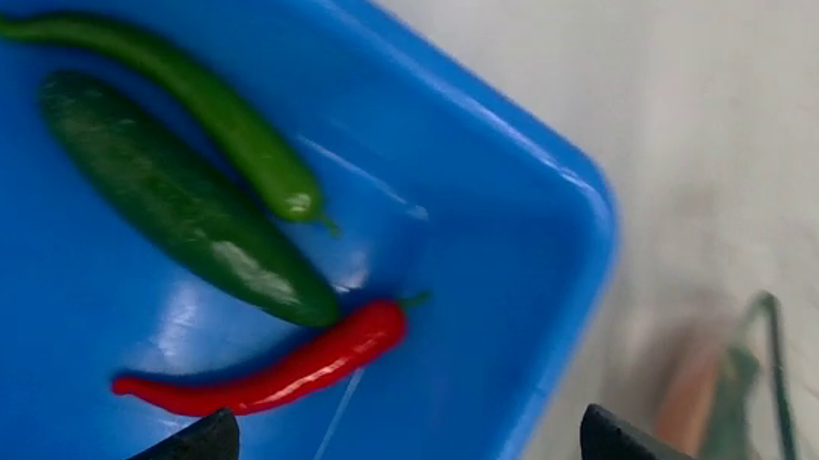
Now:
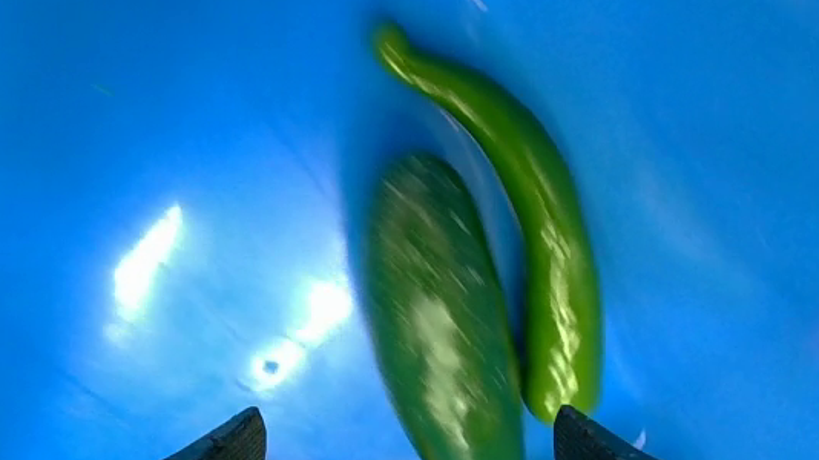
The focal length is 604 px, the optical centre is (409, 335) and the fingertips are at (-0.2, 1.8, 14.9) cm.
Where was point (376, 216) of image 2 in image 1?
[60, 135]
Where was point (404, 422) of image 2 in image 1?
[203, 276]
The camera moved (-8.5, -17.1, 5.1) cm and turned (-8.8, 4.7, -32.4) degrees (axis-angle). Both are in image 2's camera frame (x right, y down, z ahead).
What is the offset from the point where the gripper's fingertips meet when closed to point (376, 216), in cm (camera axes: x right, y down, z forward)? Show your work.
Same point in image 1: (60, 135)
Lens distortion: small
Without the rotation = (60, 135) rotated by (8.8, -4.7, 32.4) degrees = (173, -181)
Disparity in y = -181 − 216 = -397 px
Pixels from centre = -181 − 335 = -516 px
Depth = (focal length × move down − pixels from centre × move ahead) ÷ disparity = (604 × (-17.1) − (-516) × 5.1) ÷ (-397) = (-10328.4 − (-2631.6)) ÷ (-397) = -7696.8 ÷ (-397) = 19.4 cm
Right of the camera = (x − centre x) × depth ÷ focal length = (376 − 409) × 19.4 ÷ 604 = -1.1 cm
Down from the camera = (y − centre y) × depth ÷ focal length = (216 − 335) × 19.4 ÷ 604 = -3.8 cm
From the fingertips = (right, down, depth) − fingertips = (-1.1, -3.8, 19.4) − (-0.2, 1.8, 14.9) = (-0.9, -5.6, 4.5) cm
Between the fingers? no
